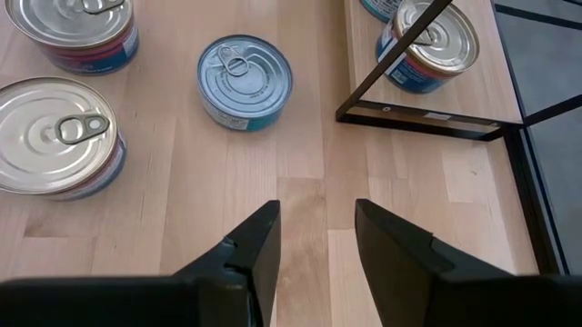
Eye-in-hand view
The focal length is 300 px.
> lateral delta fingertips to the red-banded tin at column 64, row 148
16.6 centimeters to the left
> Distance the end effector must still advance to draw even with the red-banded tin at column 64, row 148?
9.7 centimeters
